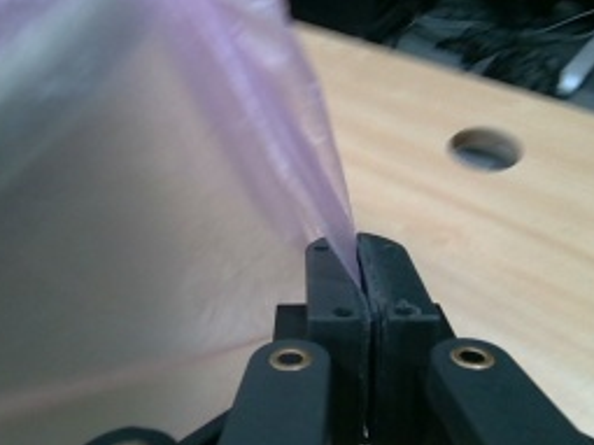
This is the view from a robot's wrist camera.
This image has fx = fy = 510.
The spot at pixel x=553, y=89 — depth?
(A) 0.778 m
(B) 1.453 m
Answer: B
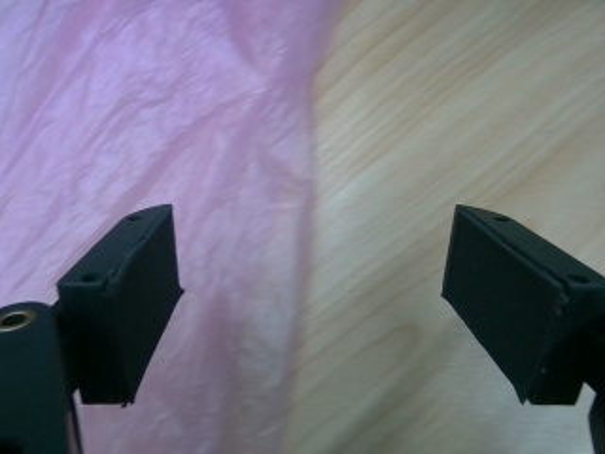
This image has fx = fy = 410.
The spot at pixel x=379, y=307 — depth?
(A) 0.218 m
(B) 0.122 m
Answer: B
